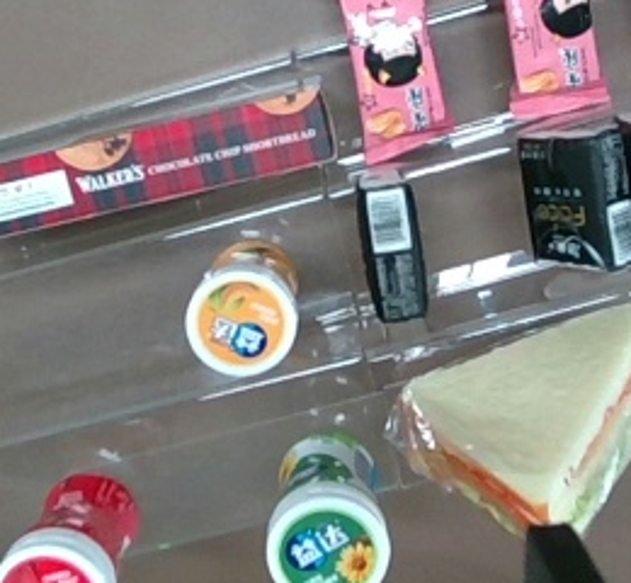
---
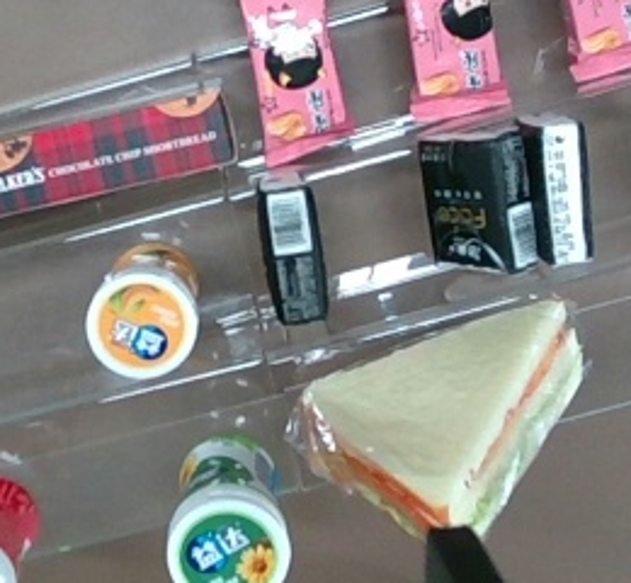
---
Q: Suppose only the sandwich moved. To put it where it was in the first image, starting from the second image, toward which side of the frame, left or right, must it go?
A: Right
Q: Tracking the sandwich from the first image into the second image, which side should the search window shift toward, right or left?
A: Left
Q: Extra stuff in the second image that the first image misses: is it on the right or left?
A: Right
